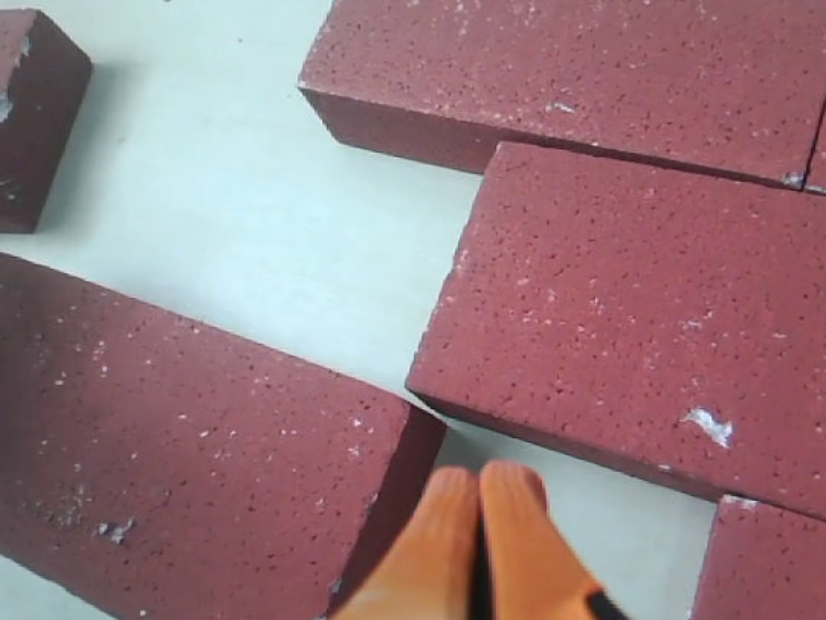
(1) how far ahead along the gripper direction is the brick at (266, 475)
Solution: Approximately 15.9 cm.
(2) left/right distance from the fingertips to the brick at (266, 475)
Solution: For the brick at (266, 475): 8.5 cm to the left.
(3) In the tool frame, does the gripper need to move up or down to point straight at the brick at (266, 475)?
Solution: In the gripper frame, the vertical direction toward the brick at (266, 475) is down.
